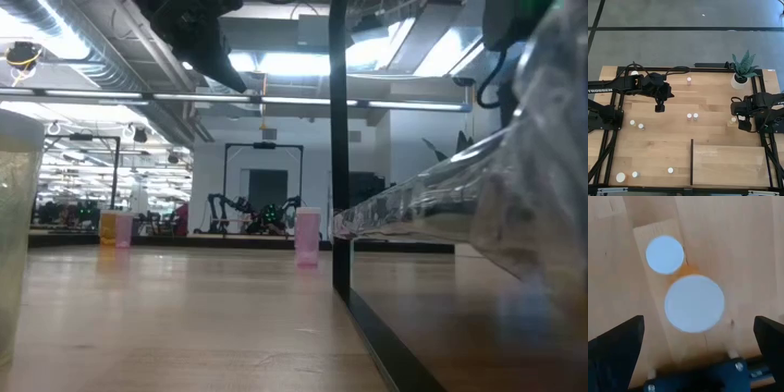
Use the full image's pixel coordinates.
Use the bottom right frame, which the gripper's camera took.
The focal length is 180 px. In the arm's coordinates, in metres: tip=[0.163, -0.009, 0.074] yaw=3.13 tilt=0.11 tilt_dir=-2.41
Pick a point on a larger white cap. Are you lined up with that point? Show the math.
Larger white cap: pixel (694, 302)
Going straight down, the gripper lands at: (692, 309)
Offset right in the picture: about 0.001 m
Offset up in the picture: about 0.005 m
Picture right, in the arm's axes = (cos(yaw), sin(yaw)) = (cos(3.13), sin(3.13)) = (-1.000, 0.012)
Picture up, in the arm's axes = (-sin(yaw), cos(yaw)) = (-0.012, -1.000)
Move = offset right * picture right + offset up * picture up = 0.001 * (-1.000, 0.012) + 0.005 * (-0.012, -1.000) = (-0.001, -0.005) m
New position = tip + move = (0.163, -0.009) + (-0.001, -0.005) = (0.162, -0.014) m
Distance to move = sqrt((-0.001)^2 + (-0.005)^2) = 0.005 m
Lined up (within 0.02 m)? 0.005 < 0.02, so yes
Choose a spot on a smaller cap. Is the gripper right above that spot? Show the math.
Smaller cap: pixel (664, 254)
Going straight down, the gripper lands at: (692, 309)
Offset right in the picture: about -0.019 m
Offset up in the picture: about 0.040 m
Picture right, in the arm's axes = (cos(yaw), sin(yaw)) = (cos(3.13), sin(3.13)) = (-1.000, 0.012)
Picture up, in the arm's axes = (-sin(yaw), cos(yaw)) = (-0.012, -1.000)
Move = offset right * picture right + offset up * picture up = -0.019 * (-1.000, 0.012) + 0.040 * (-0.012, -1.000) = (0.019, -0.040) m
New position = tip + move = (0.163, -0.009) + (0.019, -0.040) = (0.182, -0.049) m
Distance to move = sqrt(0.019^2 + (-0.040)^2) = 0.044 m
Lined up (within 0.02 m)? 0.044 >= 0.02, so no
